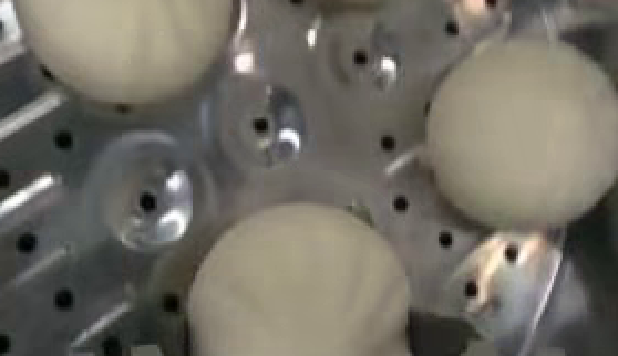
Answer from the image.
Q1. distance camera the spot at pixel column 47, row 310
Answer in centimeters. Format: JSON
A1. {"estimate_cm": 24.1}

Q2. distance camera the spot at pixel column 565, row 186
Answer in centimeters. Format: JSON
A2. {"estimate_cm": 26.8}

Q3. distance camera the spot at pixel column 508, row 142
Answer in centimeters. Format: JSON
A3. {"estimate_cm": 26.5}

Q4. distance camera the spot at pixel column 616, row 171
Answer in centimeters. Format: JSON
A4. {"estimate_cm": 27.9}

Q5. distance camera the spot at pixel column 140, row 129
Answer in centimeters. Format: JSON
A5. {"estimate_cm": 25.9}

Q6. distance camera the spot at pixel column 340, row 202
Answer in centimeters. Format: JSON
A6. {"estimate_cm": 28.1}

